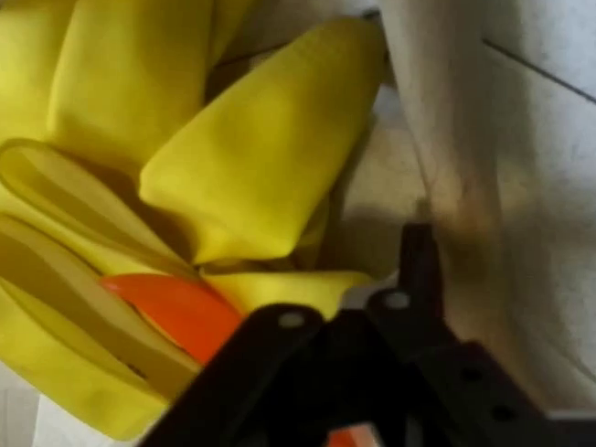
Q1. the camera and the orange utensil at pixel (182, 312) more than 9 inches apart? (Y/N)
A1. N

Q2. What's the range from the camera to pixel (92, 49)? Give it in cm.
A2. 15.0 centimetres.

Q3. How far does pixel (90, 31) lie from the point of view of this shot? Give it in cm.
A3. Looks like 14.9 centimetres.

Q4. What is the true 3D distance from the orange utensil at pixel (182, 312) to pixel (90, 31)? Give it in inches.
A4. 2.8 inches or so.

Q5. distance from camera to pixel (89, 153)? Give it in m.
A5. Close to 0.167 metres.

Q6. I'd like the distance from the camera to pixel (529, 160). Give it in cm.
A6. About 16.8 centimetres.

